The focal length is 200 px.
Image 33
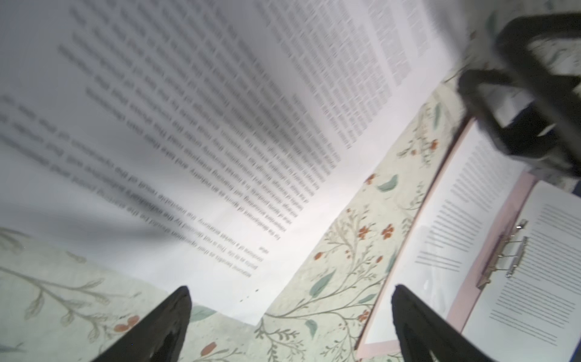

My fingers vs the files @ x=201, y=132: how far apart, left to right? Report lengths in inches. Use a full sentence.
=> The horizontal offset in the image from the tool tip to the files @ x=201, y=132 is 1.8 inches to the left.
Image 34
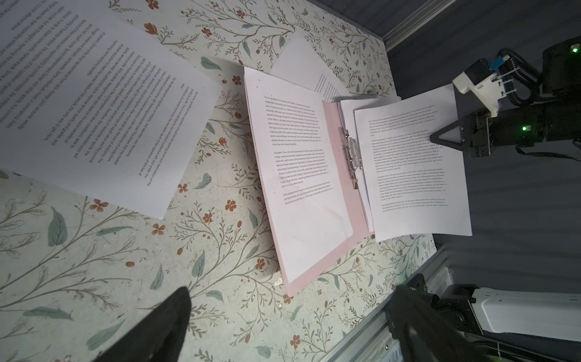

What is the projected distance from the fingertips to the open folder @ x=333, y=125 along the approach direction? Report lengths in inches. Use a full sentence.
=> In the pointing direction, the distance still to close between the jaws and the open folder @ x=333, y=125 is 16.4 inches.
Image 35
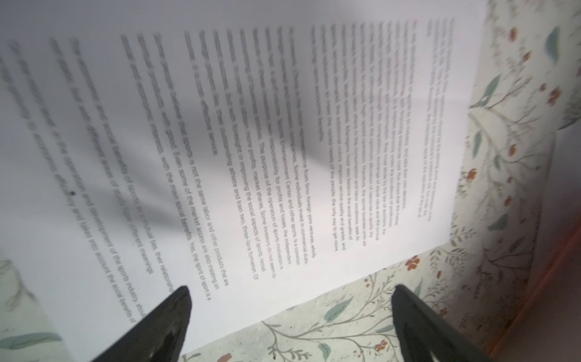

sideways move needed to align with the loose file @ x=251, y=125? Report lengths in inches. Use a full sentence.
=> Measured left/right from the fingertips, the loose file @ x=251, y=125 sits 0.8 inches to the left.
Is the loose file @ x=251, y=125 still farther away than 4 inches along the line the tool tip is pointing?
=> No.
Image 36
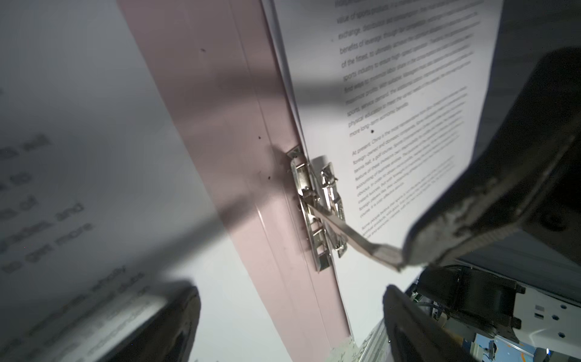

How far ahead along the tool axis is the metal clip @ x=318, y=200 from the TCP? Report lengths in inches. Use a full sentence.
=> The approach-axis offset between the TCP and the metal clip @ x=318, y=200 is 2.0 inches.
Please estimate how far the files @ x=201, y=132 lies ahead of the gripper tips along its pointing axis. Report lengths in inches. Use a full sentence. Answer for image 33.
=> The forward offset of the files @ x=201, y=132 from the gripper's fingertips along the approach axis is 1.8 inches.
